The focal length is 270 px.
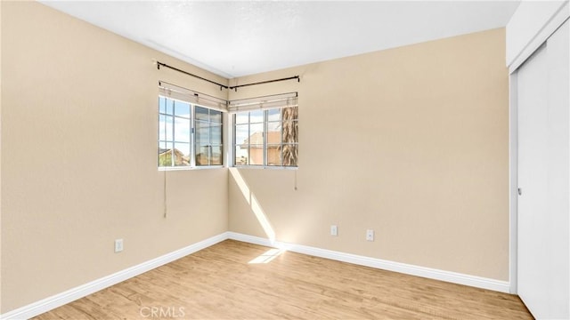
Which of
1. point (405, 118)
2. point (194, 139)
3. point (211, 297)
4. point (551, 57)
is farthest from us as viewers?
point (194, 139)

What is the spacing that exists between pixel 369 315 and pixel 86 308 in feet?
7.39

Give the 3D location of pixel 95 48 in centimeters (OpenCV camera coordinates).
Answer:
(-172, -102, 246)

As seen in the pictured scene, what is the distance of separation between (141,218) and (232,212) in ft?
4.60

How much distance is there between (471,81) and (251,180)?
2.81 meters

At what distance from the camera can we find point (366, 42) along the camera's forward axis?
9.14 feet

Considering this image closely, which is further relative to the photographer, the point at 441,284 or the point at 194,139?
the point at 194,139

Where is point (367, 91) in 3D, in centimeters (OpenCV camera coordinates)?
(93, -78, 305)

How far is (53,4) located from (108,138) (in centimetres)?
112

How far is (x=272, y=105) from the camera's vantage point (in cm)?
368

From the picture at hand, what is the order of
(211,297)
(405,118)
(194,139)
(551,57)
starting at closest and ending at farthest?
(551,57), (211,297), (405,118), (194,139)

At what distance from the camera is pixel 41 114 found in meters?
2.11

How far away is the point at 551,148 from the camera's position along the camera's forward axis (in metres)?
1.73

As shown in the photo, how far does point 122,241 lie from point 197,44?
7.04ft

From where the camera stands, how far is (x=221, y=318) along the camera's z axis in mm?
2059

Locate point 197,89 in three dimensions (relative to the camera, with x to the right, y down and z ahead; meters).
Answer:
(-1.13, -0.92, 3.50)

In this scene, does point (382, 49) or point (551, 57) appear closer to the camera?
point (551, 57)

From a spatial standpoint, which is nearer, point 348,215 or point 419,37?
point 419,37

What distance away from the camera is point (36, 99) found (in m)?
2.08

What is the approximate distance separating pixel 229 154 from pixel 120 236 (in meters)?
1.81

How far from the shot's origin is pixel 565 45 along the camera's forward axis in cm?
153

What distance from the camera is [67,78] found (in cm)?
227

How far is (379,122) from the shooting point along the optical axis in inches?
117
